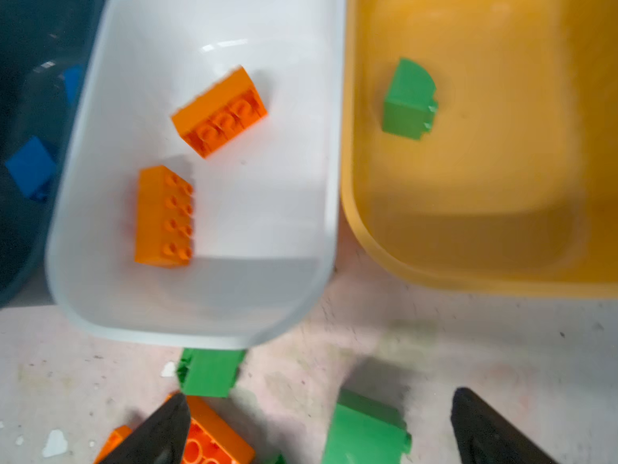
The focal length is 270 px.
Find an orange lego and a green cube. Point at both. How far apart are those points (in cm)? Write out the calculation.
Orange lego: pixel (222, 113), depth ≈ 19.9 cm
Green cube: pixel (368, 437), depth ≈ 14.2 cm
Gap across the image ≈ 21.0 cm
Depth gap = 19.9 − 14.2 = 5.7 cm
Distance = √(gap across the image² + depth gap²) = √(21.0² + 5.7²) = 21.8 cm
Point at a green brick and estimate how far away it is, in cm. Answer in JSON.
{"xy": [208, 368], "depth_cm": 16.7}
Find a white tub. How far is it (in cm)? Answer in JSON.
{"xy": [248, 288], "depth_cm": 19.5}
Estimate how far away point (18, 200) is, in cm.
24.0
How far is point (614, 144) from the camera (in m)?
0.158
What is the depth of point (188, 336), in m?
0.130
